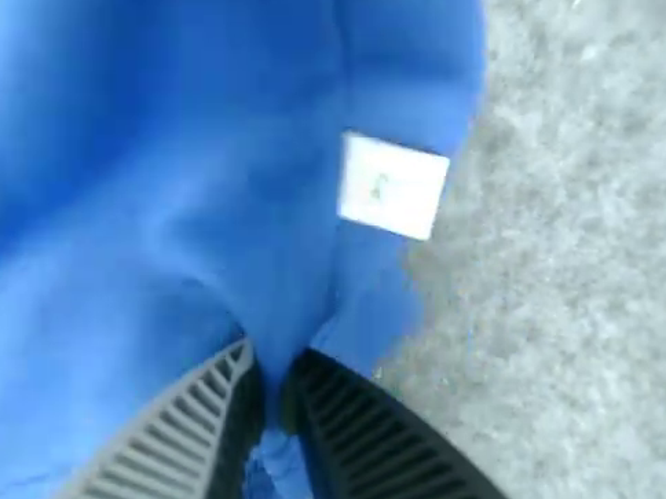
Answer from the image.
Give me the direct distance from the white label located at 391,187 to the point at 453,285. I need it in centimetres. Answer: It's about 3.5cm.
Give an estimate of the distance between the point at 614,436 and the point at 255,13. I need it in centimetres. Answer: Best guess: 14.7cm.
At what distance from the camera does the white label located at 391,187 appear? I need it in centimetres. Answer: Roughly 16.3cm.
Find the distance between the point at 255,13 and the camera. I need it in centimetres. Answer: 15.9cm.
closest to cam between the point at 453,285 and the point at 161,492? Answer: That's the point at 161,492.
